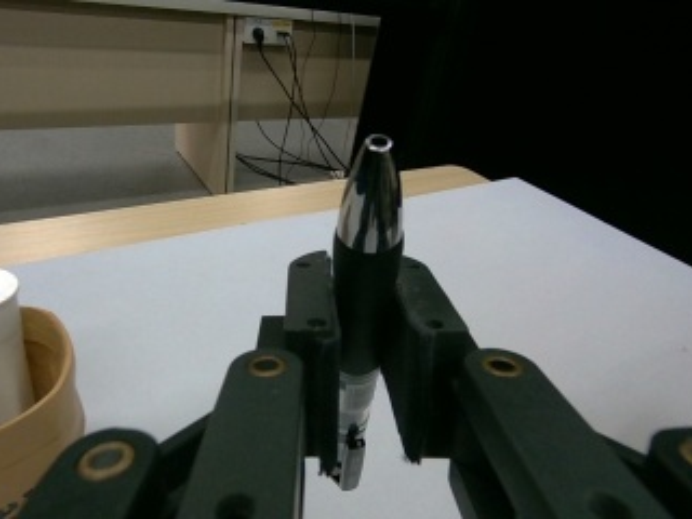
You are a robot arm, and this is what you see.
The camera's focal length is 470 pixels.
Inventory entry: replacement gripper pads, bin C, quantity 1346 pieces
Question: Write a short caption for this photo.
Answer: A black robotic gripper holds a pen upright above a white surface.

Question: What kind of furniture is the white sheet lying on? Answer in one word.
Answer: Table

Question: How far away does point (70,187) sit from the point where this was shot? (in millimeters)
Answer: About 1702 millimetres

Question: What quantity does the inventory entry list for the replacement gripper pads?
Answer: 1346 pieces

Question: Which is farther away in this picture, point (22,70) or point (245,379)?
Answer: Point (22,70)

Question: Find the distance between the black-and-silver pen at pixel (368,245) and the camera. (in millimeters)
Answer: About 84 millimetres

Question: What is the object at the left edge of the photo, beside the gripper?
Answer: It is a round tan container with a white cylindrical object inside it.

